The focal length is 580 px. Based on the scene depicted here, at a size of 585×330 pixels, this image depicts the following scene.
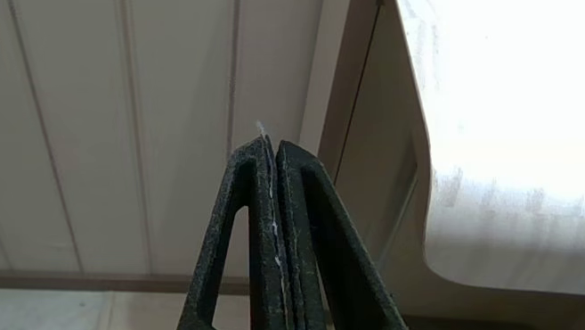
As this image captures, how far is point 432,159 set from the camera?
312mm

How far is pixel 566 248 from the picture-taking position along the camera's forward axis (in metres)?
0.312

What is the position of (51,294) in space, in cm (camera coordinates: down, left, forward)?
(26.6, 49.3, 113.5)

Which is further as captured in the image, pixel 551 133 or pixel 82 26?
pixel 82 26

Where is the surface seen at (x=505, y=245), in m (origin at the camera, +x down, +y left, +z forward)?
(0.042, -0.110, 0.315)

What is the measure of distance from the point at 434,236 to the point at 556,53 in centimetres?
14.6

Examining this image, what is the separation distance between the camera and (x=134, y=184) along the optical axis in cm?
92.2

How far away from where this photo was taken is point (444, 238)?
1.036 ft

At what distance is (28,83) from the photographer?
0.746 metres

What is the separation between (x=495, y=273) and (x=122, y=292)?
95.8cm

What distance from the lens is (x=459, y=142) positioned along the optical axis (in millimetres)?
319

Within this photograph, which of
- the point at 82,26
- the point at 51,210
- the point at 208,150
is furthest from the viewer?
the point at 51,210

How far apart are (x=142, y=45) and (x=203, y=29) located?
0.266ft

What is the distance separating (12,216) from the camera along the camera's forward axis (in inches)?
38.50

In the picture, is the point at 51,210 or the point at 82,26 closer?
the point at 82,26

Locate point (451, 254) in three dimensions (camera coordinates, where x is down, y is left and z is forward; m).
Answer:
(0.048, -0.084, 0.320)

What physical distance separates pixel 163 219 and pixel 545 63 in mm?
758

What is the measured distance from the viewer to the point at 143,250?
1077 millimetres

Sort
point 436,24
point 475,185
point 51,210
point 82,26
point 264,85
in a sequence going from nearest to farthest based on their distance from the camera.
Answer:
1. point 475,185
2. point 436,24
3. point 82,26
4. point 264,85
5. point 51,210

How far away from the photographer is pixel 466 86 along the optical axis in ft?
1.134

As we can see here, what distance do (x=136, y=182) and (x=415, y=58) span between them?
0.653m

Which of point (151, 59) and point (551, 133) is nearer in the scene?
point (551, 133)

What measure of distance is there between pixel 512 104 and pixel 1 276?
1.099 m
